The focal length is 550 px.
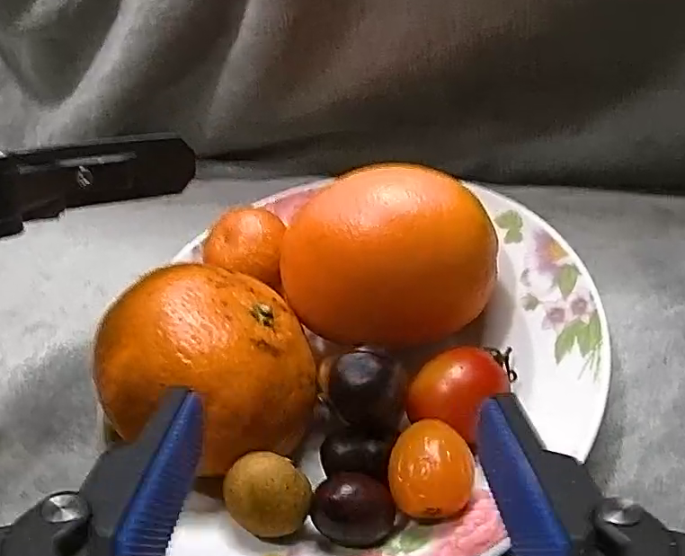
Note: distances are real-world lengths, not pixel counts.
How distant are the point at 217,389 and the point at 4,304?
0.220 metres

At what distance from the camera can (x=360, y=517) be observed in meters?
0.138

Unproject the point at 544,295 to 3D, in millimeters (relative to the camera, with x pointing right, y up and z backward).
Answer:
(71, -6, -186)

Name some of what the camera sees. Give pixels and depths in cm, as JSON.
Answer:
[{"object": "small brown fruit", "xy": [265, 493], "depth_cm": 14.2}, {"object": "floral plate", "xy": [573, 313], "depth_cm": 17.2}, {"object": "kumquat", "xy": [427, 468], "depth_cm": 13.9}, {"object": "small mandarin", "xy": [243, 246], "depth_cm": 20.5}, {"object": "tomato", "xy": [457, 381], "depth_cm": 16.2}]

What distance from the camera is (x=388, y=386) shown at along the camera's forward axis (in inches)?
6.19

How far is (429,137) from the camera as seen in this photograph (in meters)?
0.273

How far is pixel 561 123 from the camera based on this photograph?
0.797 ft

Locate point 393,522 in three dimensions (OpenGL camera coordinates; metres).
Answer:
(0.014, -0.067, -0.142)

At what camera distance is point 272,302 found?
0.587 ft

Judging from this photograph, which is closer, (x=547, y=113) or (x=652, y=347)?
(x=652, y=347)

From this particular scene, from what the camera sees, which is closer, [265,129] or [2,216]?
[2,216]

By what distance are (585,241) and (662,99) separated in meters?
0.076

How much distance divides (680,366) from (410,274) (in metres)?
0.109

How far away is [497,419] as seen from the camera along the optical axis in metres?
0.105

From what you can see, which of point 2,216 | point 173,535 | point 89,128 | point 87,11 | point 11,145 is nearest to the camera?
point 2,216

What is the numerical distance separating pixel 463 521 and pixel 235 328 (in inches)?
3.31

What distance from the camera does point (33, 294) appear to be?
287 mm

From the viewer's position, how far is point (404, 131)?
0.274 metres
